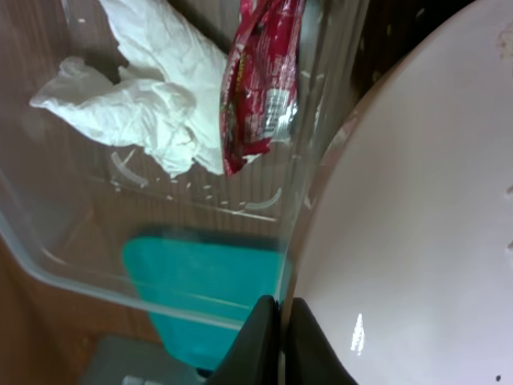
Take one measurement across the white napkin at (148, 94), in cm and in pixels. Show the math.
Actual span ≈ 8.3 cm
Opposite edges: (121, 145), (188, 23)
Apparent span = √((188 − 121)² + (145 − 23)²) = 139 px
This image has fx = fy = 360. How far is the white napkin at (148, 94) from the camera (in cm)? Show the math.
Depth = focal length × actual span / apparent span = 360 × 8.3 / 139 = 21.5 cm
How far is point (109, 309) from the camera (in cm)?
49.3
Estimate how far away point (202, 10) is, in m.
0.205
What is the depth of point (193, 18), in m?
0.207
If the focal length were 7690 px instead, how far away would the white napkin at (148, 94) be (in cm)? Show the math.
Depth = focal length × actual span / apparent span = 7690 × 8.3 / 139 = 459.2 cm
